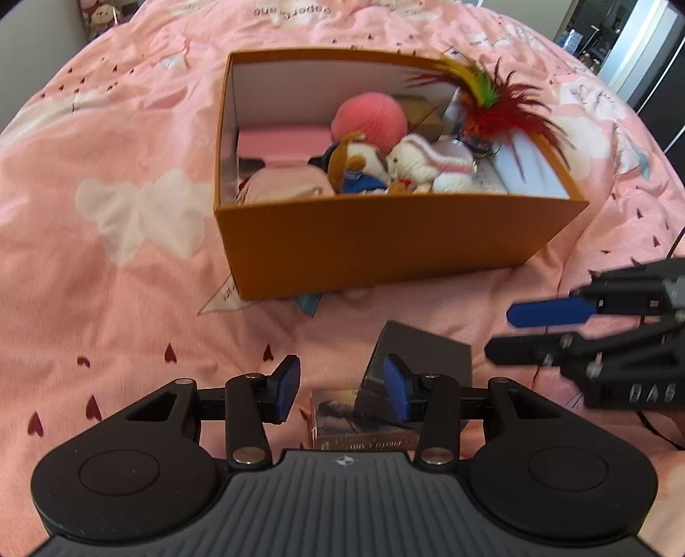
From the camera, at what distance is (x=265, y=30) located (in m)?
0.46

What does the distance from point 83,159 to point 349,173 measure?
281 mm

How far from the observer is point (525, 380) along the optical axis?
0.822 ft

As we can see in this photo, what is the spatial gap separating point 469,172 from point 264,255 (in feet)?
0.62

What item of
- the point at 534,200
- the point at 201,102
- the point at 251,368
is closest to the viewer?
the point at 534,200

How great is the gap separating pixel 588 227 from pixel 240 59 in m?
0.42

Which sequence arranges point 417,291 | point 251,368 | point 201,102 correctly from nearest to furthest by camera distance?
point 251,368 < point 417,291 < point 201,102

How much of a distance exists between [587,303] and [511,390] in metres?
0.11

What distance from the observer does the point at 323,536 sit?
3.9cm

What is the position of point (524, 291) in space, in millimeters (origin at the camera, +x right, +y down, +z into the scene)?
(184, 6, 289)

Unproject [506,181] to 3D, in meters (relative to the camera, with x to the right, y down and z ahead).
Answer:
(0.187, -0.120, 0.320)

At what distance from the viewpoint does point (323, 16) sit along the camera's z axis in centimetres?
50.3

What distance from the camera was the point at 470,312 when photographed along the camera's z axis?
0.27 meters

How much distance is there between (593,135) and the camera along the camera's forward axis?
0.30 meters

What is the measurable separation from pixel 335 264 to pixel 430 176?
4.65 inches

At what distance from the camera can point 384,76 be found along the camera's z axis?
0.978 feet

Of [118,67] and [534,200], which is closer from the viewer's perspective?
[534,200]

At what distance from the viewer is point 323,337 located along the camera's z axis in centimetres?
26.6

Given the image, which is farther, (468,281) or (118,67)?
(118,67)

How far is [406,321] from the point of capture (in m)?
0.27

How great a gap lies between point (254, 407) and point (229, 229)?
115 mm

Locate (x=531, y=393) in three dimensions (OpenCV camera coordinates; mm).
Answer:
(58, 33, 82)
